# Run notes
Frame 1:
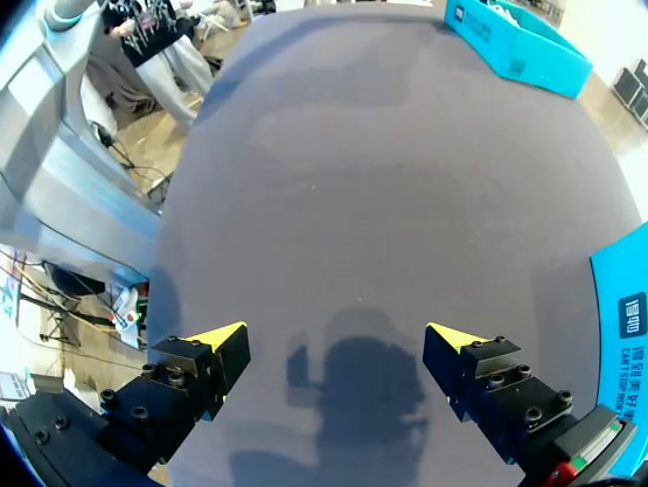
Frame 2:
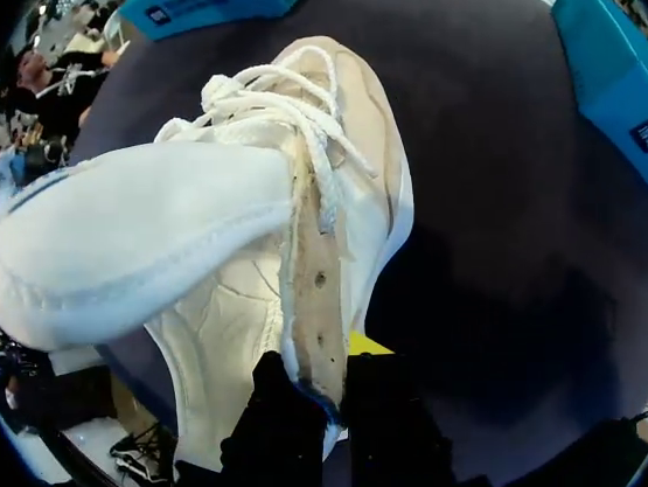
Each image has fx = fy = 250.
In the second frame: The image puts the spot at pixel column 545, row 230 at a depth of 0.16 m.
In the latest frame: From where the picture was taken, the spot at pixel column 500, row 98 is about 0.17 m away.
